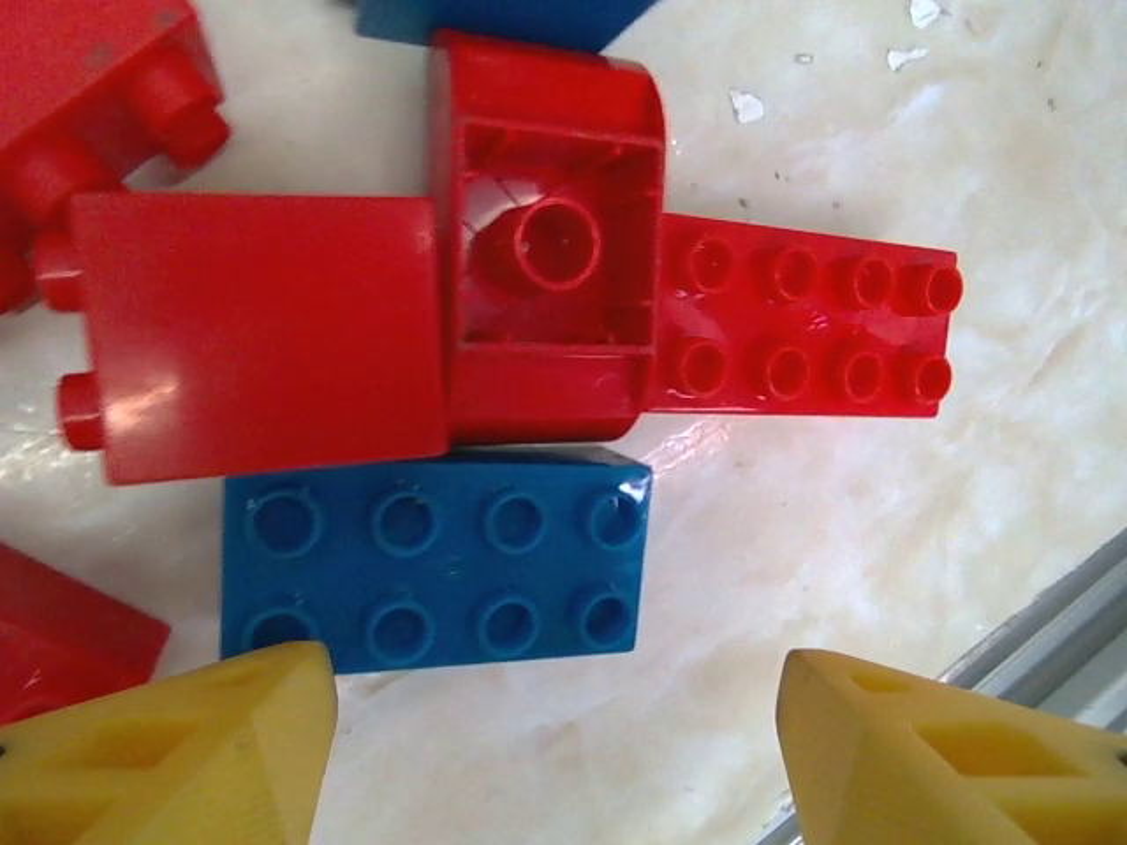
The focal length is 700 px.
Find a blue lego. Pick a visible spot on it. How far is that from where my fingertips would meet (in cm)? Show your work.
Where the fingertips would meet: pixel (557, 681), depth ~ 9.4 cm
Blue lego: pixel (479, 555), depth ~ 10.3 cm
Ahead = object depth - fingertip depth = 10.3 - 9.4 = 0.9 cm
Right of the fingertips ~ -1.1 cm
Down from the fingertips ~ -1.5 cm
Straight-line distance = sqrt(ahead**2 + right**2 + down**2) = sqrt(0.9**2 + (-1.1)**2 + (-1.5)**2) = 2.1 cm
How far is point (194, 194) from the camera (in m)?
0.075
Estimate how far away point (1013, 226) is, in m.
0.157
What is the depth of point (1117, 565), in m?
0.185
